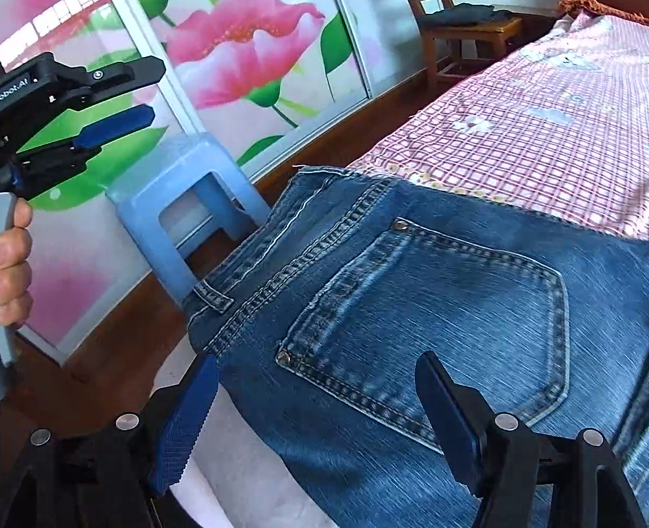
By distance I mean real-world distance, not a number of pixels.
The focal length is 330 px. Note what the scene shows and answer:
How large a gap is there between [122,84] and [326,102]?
48.82 inches

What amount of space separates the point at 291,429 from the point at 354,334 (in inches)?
2.23

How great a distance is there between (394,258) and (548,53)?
0.627 m

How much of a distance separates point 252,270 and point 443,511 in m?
0.183

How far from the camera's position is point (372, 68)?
1.284 meters

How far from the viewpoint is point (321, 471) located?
0.427 ft

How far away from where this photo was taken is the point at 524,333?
0.132 m

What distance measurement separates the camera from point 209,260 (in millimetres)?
1019

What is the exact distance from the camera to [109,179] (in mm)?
777

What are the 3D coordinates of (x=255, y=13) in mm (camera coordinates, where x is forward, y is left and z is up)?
(872, 231, 864)

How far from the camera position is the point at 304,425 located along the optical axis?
14.3 centimetres

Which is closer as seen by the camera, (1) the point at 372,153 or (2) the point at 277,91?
(1) the point at 372,153

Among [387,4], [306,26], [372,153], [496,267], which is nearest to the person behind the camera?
[496,267]

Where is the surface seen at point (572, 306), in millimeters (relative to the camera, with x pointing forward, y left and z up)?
(127, -122, -20)

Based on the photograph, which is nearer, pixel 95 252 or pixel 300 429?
pixel 300 429

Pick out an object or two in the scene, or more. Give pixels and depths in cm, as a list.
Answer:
- blue plastic stool (174,169): 59.7 cm
- flowered wardrobe doors (233,34): 86.5 cm

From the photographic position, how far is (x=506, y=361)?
0.129 metres

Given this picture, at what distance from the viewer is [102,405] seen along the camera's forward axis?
2.504ft
